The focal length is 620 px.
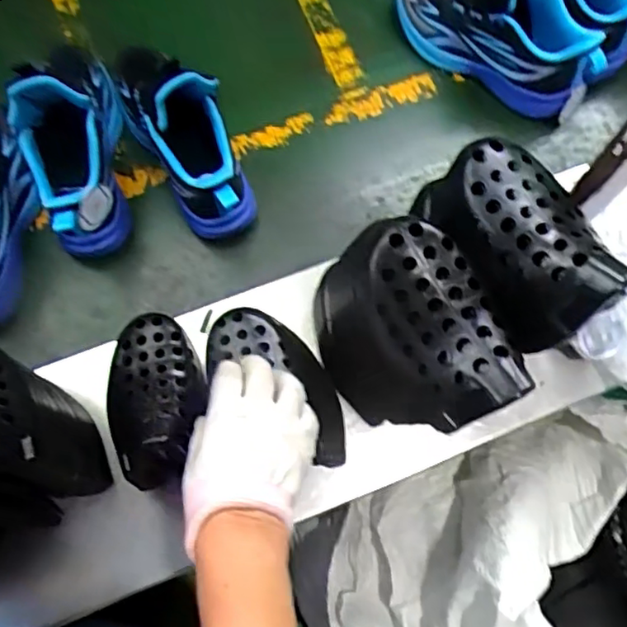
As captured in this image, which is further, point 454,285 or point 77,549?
point 77,549

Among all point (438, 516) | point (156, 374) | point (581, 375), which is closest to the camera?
point (156, 374)

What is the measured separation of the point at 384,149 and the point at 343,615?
0.630 meters

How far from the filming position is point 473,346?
420 mm

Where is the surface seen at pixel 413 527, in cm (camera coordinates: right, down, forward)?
(14.2, 30.3, 87.0)

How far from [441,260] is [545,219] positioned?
7.7 centimetres

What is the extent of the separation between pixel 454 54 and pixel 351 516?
635 millimetres

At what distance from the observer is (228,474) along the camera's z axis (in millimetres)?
392

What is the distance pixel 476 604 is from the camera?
0.735 metres

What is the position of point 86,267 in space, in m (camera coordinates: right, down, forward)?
(-0.265, -0.053, 0.717)

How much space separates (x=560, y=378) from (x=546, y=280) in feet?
0.838

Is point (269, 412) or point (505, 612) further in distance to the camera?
point (505, 612)

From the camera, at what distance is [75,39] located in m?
0.801

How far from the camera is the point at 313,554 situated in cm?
108.2

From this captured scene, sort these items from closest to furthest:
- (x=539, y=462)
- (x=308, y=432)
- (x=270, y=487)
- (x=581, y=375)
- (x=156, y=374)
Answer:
(x=270, y=487) → (x=308, y=432) → (x=156, y=374) → (x=581, y=375) → (x=539, y=462)

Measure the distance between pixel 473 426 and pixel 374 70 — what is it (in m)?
0.527

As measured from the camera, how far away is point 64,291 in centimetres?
70.1

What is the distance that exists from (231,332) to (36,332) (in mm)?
274

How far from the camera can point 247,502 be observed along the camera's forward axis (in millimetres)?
379

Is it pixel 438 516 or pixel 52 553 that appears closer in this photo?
pixel 52 553

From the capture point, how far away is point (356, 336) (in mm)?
605

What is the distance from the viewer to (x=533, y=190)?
0.439 metres

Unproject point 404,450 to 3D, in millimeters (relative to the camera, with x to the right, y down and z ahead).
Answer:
(90, 135, 608)
